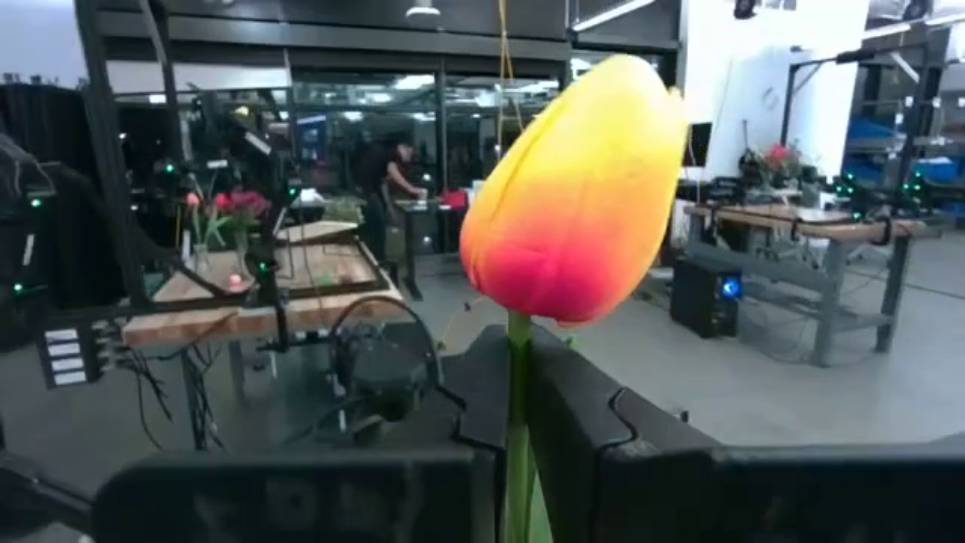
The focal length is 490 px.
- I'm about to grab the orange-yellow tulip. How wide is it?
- 3.1 centimetres
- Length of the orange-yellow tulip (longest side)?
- 4.8 centimetres
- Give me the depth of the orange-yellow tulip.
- 8.1 centimetres
